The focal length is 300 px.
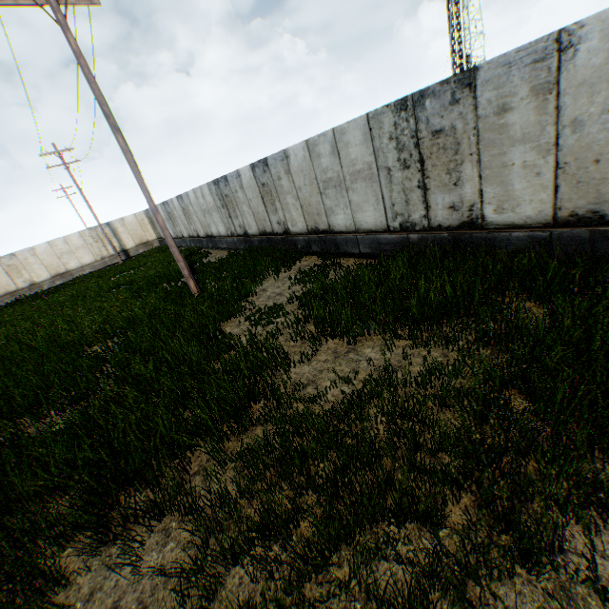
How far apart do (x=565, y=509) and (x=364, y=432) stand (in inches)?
74.7

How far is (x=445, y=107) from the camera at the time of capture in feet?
19.6

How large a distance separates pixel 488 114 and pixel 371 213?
353 cm

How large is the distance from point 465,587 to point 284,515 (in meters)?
1.72

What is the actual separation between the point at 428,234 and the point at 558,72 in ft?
11.5

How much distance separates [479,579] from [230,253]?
1444 centimetres

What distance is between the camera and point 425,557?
233 centimetres

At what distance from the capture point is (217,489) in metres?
3.45

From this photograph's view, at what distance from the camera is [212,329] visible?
748 centimetres

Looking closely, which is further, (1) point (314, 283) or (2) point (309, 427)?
(1) point (314, 283)

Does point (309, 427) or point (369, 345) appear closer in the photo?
point (309, 427)

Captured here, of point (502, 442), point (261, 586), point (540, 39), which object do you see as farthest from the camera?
point (540, 39)

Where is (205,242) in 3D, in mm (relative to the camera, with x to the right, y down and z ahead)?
(-6684, -4190, 20469)

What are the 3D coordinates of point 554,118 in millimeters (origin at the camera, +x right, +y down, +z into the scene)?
(4012, -2988, 4891)

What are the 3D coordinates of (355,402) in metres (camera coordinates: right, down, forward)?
(0.67, 1.29, 4.03)

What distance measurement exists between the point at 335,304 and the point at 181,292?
7040mm

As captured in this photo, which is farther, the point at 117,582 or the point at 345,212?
the point at 345,212

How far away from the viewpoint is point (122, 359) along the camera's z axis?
7.77 meters

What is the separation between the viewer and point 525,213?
19.0 feet

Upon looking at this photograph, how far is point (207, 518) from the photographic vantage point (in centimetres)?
318

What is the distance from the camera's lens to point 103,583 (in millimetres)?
3172

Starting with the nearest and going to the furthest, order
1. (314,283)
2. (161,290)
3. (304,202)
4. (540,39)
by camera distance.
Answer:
(540,39)
(314,283)
(304,202)
(161,290)

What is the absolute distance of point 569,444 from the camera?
2820mm
